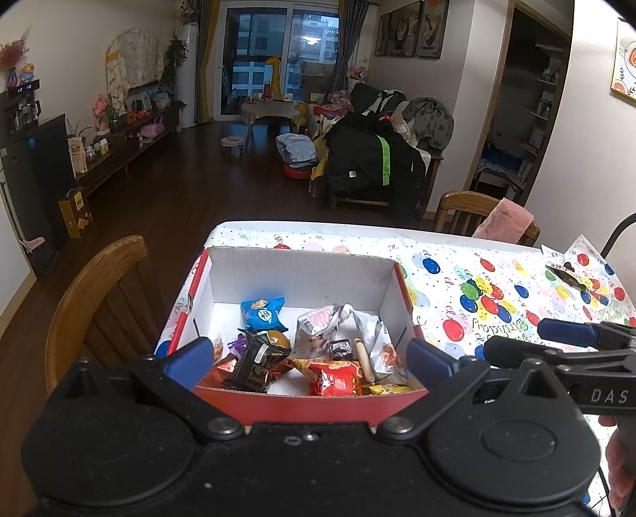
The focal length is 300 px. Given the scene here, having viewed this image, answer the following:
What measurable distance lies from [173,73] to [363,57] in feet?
9.371

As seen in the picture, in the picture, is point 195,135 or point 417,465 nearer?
point 417,465

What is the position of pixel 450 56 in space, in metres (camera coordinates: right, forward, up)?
(1.075, 1.669, 1.670)

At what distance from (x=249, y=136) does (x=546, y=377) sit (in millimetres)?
3561

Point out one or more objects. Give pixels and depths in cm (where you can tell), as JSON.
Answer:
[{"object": "red packet", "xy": [338, 378], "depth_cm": 31.0}, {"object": "blue packet", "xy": [263, 314], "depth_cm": 39.8}, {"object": "black packet", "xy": [258, 362], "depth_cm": 30.4}, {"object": "red cardboard box", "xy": [388, 286], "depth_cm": 44.4}, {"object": "torn wrapper", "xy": [569, 275]}]

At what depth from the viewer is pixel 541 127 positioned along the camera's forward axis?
7.201ft

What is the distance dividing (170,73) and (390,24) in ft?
9.906

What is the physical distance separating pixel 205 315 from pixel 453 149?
2.231m

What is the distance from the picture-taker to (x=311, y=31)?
346.0cm

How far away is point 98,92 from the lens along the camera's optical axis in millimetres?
1944

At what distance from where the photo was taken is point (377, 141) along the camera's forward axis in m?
1.800

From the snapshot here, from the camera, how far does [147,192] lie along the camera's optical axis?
86.99 inches

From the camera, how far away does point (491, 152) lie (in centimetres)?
314.7

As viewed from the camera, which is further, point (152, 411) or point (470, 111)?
point (470, 111)

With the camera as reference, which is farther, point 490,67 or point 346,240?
point 490,67

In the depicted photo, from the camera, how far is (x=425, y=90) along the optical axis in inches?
85.00

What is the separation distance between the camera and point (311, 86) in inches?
158.49

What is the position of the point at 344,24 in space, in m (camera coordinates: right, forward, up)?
(0.494, 3.298, 3.709)
